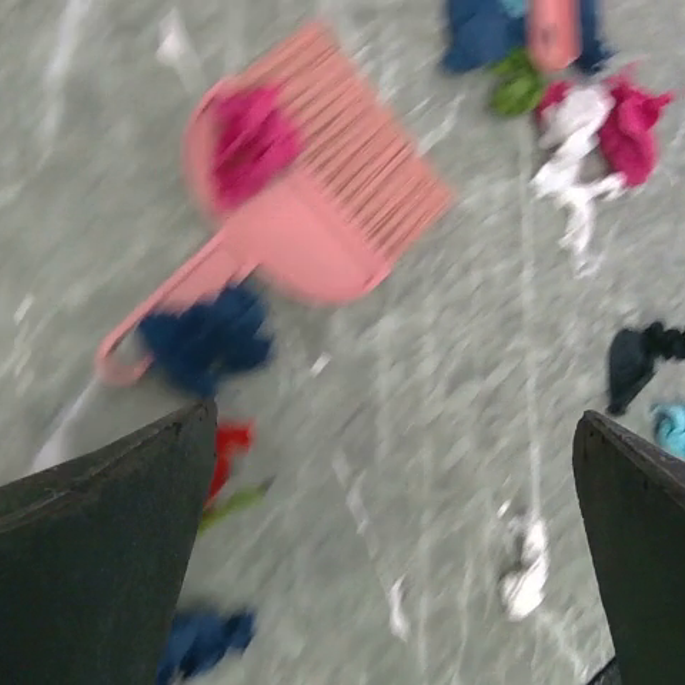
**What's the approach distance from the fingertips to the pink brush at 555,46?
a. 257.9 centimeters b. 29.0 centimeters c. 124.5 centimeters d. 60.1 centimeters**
b

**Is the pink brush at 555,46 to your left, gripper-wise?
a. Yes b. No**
b

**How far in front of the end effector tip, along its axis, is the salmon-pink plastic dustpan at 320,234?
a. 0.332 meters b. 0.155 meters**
b

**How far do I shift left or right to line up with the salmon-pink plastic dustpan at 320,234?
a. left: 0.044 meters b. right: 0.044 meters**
a

